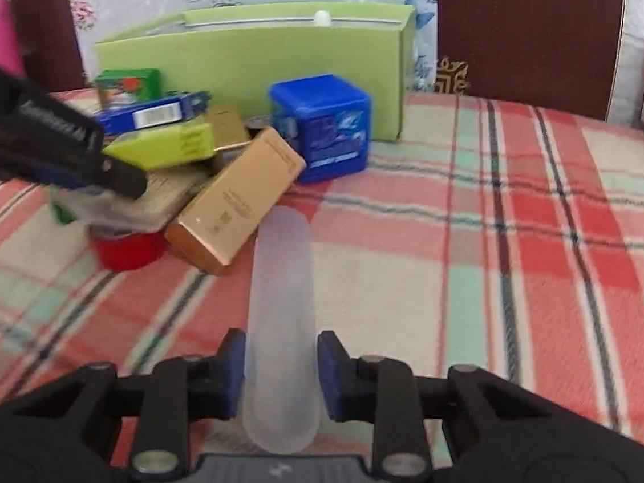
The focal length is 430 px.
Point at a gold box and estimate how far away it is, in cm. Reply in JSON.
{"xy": [235, 201], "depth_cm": 21.6}
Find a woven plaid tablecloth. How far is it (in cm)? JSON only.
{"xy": [535, 278], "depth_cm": 19.3}
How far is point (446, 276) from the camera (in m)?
0.203
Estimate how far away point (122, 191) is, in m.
0.188
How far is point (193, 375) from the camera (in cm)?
9.6
